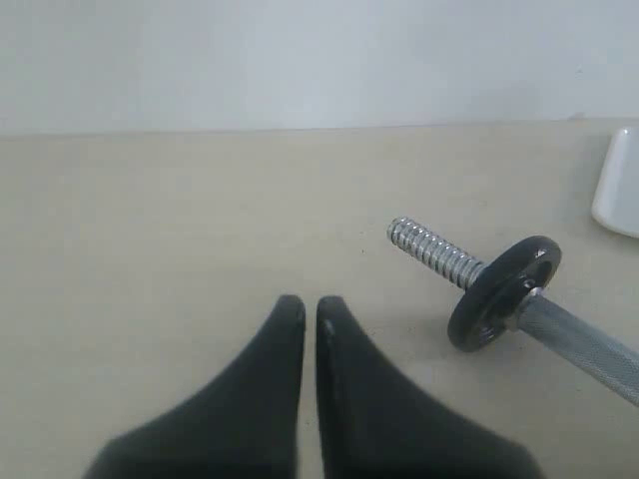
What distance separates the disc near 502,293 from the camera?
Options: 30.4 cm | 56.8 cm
30.4 cm
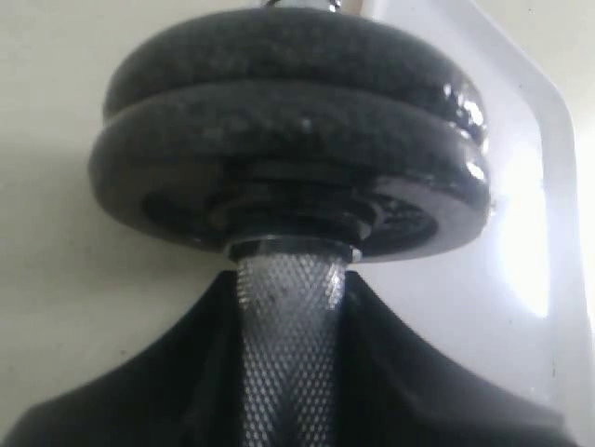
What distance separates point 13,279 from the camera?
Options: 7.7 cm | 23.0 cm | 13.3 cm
13.3 cm
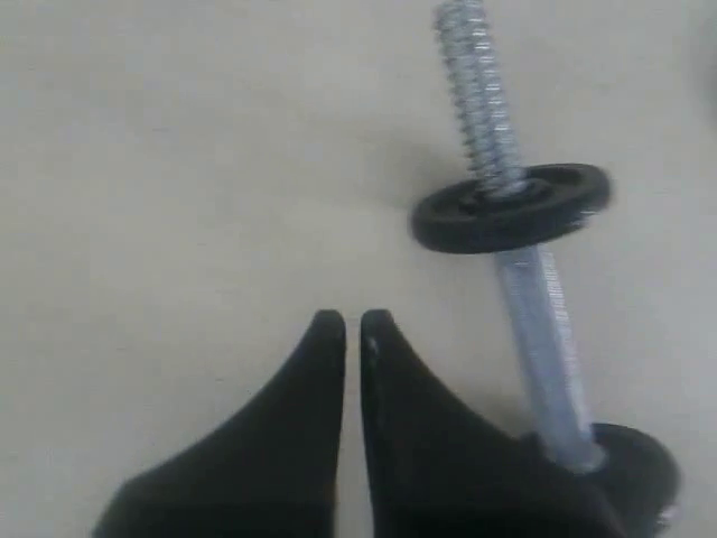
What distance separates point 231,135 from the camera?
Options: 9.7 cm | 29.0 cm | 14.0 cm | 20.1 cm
29.0 cm
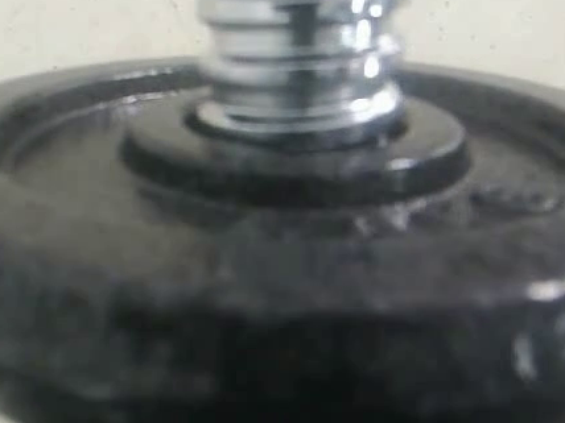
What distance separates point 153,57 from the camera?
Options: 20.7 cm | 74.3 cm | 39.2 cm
20.7 cm
